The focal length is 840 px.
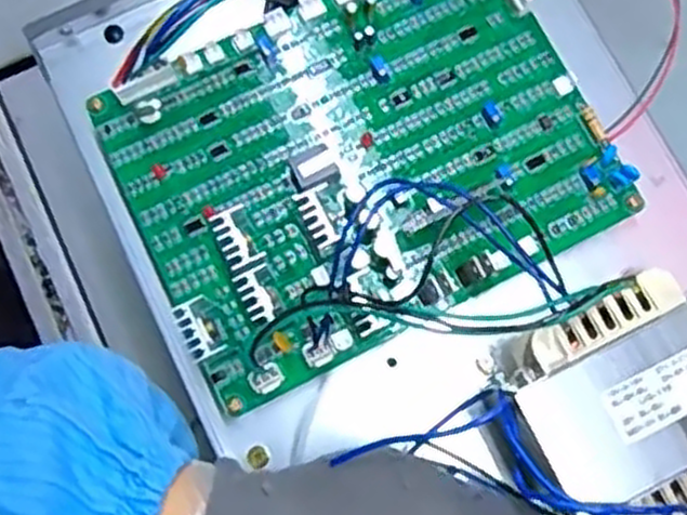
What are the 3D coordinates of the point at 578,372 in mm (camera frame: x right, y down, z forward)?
(86, 42, 305)

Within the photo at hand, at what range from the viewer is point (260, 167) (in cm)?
38.5

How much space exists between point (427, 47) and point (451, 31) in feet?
0.05

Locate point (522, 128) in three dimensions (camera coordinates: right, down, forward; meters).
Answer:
(0.084, -0.061, 0.386)

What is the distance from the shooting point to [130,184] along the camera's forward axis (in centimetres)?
38.4

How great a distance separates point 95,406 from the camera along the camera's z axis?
1.067ft

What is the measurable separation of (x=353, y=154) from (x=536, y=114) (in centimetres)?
8.8

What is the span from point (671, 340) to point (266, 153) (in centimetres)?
19.2

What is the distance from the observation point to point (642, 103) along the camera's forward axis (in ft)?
1.33

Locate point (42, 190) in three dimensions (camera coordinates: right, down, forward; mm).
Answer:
(-230, -52, 653)

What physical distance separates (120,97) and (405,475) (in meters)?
0.21

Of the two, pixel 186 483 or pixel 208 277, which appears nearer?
pixel 186 483

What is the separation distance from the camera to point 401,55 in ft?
1.29

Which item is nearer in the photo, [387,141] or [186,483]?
[186,483]

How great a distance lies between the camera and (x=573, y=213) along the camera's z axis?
378mm

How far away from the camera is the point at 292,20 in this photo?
39.3cm

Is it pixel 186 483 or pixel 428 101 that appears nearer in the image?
pixel 186 483

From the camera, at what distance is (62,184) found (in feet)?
2.13

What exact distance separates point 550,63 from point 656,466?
7.49 inches

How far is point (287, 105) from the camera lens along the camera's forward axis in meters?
0.39

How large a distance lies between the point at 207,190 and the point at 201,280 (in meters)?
0.04
